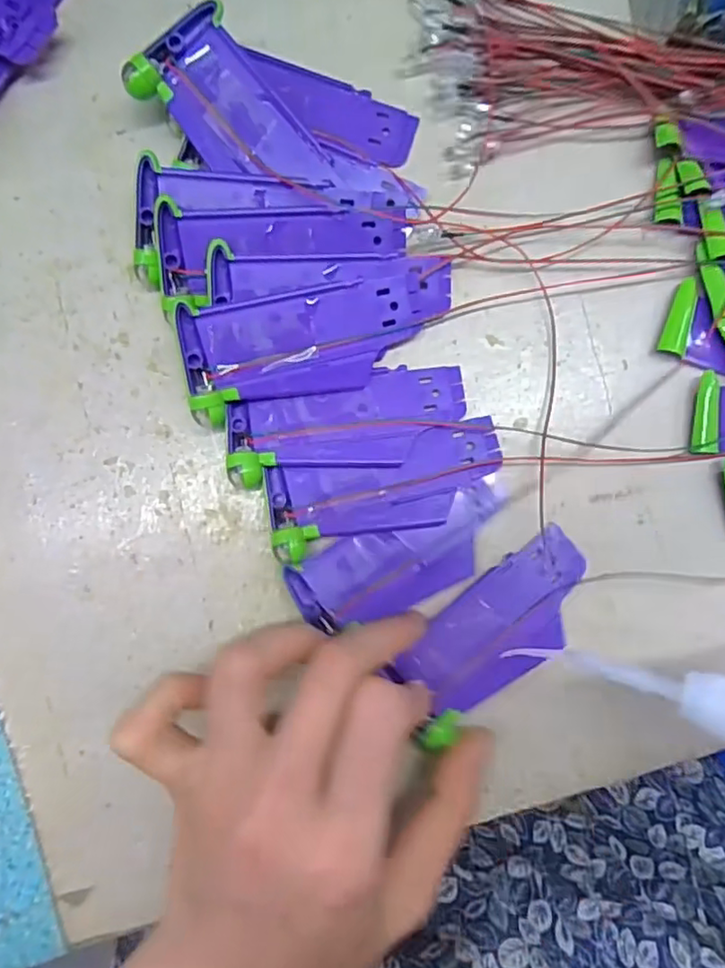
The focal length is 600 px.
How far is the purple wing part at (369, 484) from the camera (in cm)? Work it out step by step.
Edge pixels: (270, 519), (502, 462)
Physical span ≈ 9.0 cm
Apparent span = √((502 - 270)² + (519 - 462)²) = 239 px
Depth = focal length × physical span / apparent span = 600 × 9.0 / 239 = 22.6 cm
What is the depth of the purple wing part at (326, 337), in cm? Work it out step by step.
Edge pixels: (182, 363), (448, 311)
Physical span ≈ 10.0 cm
Apparent span = √((448 - 182)² + (363 - 311)²) = 271 px
Depth = focal length × physical span / apparent span = 600 × 10.0 / 271 = 22.1 cm
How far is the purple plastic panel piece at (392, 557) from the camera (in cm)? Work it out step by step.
Edge pixels: (286, 587), (503, 497)
Physical span ≈ 8.9 cm
Apparent span = √((503 - 286)² + (587 - 497)²) = 235 px
Depth = focal length × physical span / apparent span = 600 × 8.9 / 235 = 22.7 cm
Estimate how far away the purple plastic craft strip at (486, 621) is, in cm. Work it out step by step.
Edge pixels: (394, 680), (572, 542)
Physical span ≈ 8.4 cm
Apparent span = √((572 - 394)² + (680 - 542)²) = 225 px
Depth = focal length × physical span / apparent span = 600 × 8.4 / 225 = 22.4 cm
